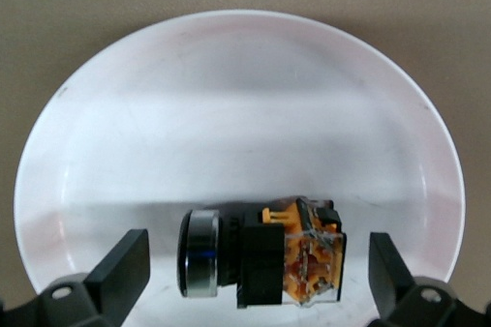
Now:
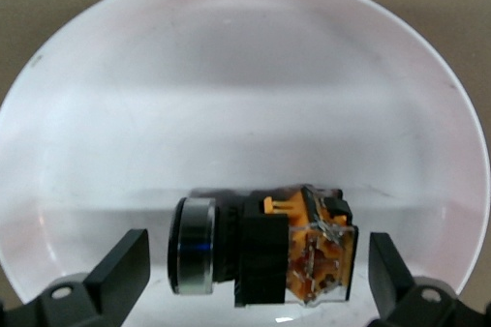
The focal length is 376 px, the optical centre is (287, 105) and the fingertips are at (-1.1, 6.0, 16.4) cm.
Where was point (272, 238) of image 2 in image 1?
[269, 245]
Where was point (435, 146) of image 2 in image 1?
[415, 160]
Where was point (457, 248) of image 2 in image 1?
[439, 247]
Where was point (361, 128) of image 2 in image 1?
[348, 144]
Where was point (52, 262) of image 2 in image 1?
[71, 270]
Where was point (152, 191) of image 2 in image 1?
[161, 203]
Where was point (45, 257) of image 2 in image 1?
[65, 266]
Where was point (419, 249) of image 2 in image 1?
[406, 250]
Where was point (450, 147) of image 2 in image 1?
[428, 161]
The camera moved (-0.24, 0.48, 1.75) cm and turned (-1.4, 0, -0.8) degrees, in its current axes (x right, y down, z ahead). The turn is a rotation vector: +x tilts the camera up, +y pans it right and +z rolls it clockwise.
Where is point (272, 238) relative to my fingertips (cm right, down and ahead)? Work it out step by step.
In image 1: (269, 245)
Lens distortion: small
With the camera's turn undone = (269, 245) rotated by (1.4, 0, 0.8) degrees = (267, 234)
Shift in x = 267 - 272 = -5 px, too small to triangulate
Depth ≈ 13.2 cm
Right of the camera = (x - centre x) · depth / focal length = (272 - 287) · 13.2 / 376 = -0.5 cm
Down from the camera = (y - centre y) · depth / focal length = (238 - 105) · 13.2 / 376 = 4.7 cm
From the fingertips = (right, down, depth) - fingertips = (-0.5, 4.7, 13.2) - (-1.1, 6.0, 16.4) = (0.6, -1.3, -3.2) cm
Between the fingers? maybe
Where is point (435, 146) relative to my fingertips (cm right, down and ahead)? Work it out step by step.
In image 1: (415, 160)
Lens distortion: small
With the camera's turn undone = (415, 160) rotated by (1.4, 0, 0.8) degrees = (414, 152)
Shift in x = 414 - 435 = -21 px
Pixels from centre = 414 - 287 = 127 px
Depth = (focal length · move right - pixels from centre · move ahead) / shift = (376 · (-0.24) - 127 · 1.75) / (-21) = (-90.24 - 222.25) / (-21) = -312.49 / (-21) = 14.9 cm
Right of the camera = (x - centre x) · depth / focal length = (435 - 287) · 14.9 / 376 = 5.9 cm
Down from the camera = (y - centre y) · depth / focal length = (146 - 105) · 14.9 / 376 = 1.6 cm
From the fingertips = (right, down, depth) - fingertips = (5.9, 1.6, 14.9) - (-1.1, 6.0, 16.4) = (7.0, -4.4, -1.5) cm
Between the fingers? no
